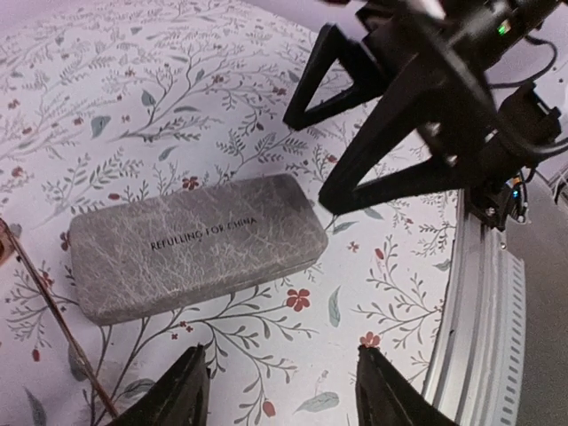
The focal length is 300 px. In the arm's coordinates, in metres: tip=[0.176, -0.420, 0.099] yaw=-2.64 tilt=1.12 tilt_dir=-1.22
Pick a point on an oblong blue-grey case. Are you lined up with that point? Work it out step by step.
Oblong blue-grey case: at (156, 255)
Where the gripper would land, going straight down: (240, 381)
Gap right in the image ≈ -0.056 m
Gap up in the image ≈ 0.059 m
Image right, in the arm's axes = (cos(yaw), sin(yaw)) = (cos(-2.64), sin(-2.64)) = (-0.877, -0.481)
Image up, in the arm's axes = (-sin(yaw), cos(yaw)) = (0.481, -0.877)
Move = gap right × image right + gap up × image up = -0.056 × (-0.877, -0.481) + 0.059 × (0.481, -0.877) = (0.077, -0.025) m
Goal = tip + move = (0.176, -0.420) + (0.077, -0.025) = (0.253, -0.445) m
Length of the move = √(0.077² + (-0.025)²) = 0.081 m
Lined up (within 0.02 m)? 0.081 ≥ 0.02, so no
